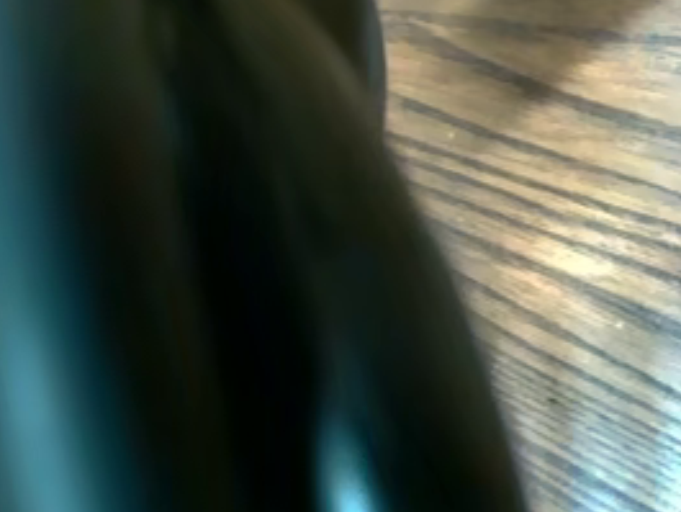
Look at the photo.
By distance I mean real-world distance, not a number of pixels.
**Question:** Please estimate how far the spot at pixel (x=579, y=99) lies from the spot at pixel (x=489, y=266). Roughly is fine. Answer in a sentence.
**Answer:** The estimated distance from the spot at pixel (x=489, y=266) to the spot at pixel (x=579, y=99) is 4cm.

**Question:** How far is the spot at pixel (x=638, y=258) from the spot at pixel (x=584, y=333)? Roughly is fine. Answer in a sentence.
**Answer:** The spot at pixel (x=638, y=258) and the spot at pixel (x=584, y=333) are 2cm apart.

**Question:** Can you tell how far the spot at pixel (x=553, y=392) is from the camera? Roughly is fine. Answer in a sentence.
**Answer:** In camera coordinates, the spot at pixel (x=553, y=392) has a depth of 16cm.

**Question:** Depth comparison between the spot at pixel (x=510, y=387) and the spot at pixel (x=638, y=258): which is farther? Answer in a sentence.
**Answer:** Looking at the spot at pixel (x=510, y=387) and the spot at pixel (x=638, y=258), the one further back is the spot at pixel (x=510, y=387).

**Question:** Along the viewing direction, how far away is the spot at pixel (x=579, y=99)? Roughly is fine. Answer in a sentence.
**Answer:** The range from the camera to the spot at pixel (x=579, y=99) is 14cm.

**Question:** How much is the distance from the spot at pixel (x=510, y=387) to the spot at pixel (x=553, y=392)? Roughly is fine. Answer in a sentence.
**Answer:** The estimated distance from the spot at pixel (x=553, y=392) to the spot at pixel (x=510, y=387) is 1cm.

**Question:** From the camera, how far is the spot at pixel (x=543, y=456)? Roughly is fine. Answer in a sentence.
**Answer:** In camera coordinates, the spot at pixel (x=543, y=456) has a depth of 16cm.

**Question:** What's the camera depth reading for the spot at pixel (x=584, y=333)? Roughly is fine. Answer in a sentence.
**Answer:** Along the camera's viewing axis, the spot at pixel (x=584, y=333) is 15cm out.

